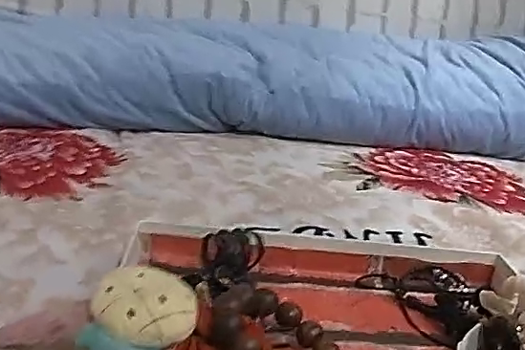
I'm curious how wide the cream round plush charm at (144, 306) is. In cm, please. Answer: About 5.8 cm
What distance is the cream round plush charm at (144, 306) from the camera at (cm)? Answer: About 31.5 cm
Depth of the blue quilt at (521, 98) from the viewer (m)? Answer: About 0.902 m
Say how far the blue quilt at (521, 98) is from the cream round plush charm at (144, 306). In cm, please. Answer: About 85.6 cm
